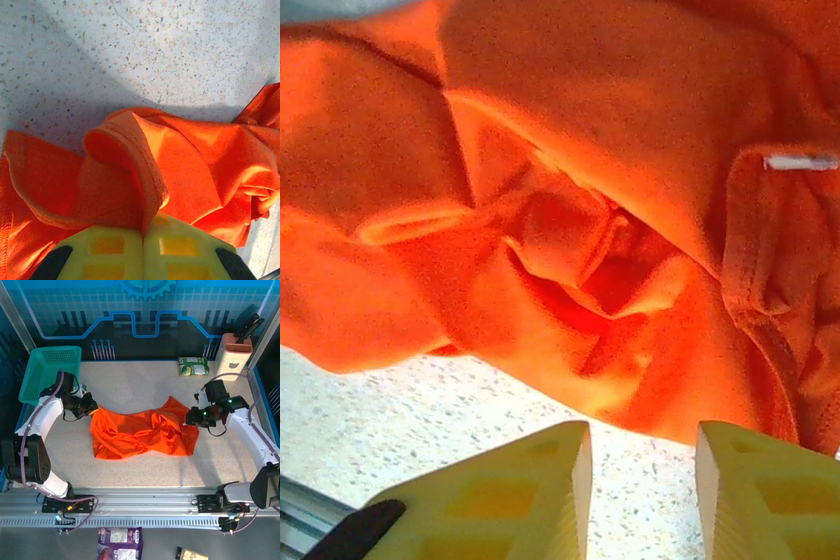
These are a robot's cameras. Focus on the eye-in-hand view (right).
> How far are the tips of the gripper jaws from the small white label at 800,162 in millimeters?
130
